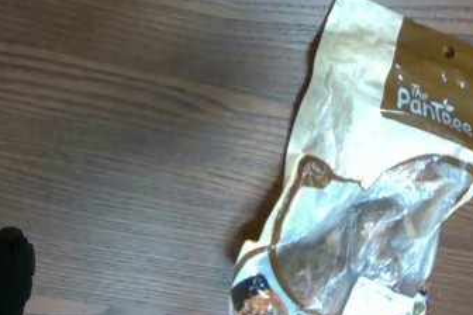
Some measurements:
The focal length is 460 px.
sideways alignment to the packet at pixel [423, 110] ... 9.0 cm to the right
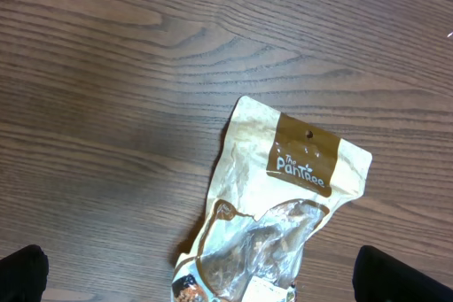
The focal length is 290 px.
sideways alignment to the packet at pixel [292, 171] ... 9.0 cm to the right
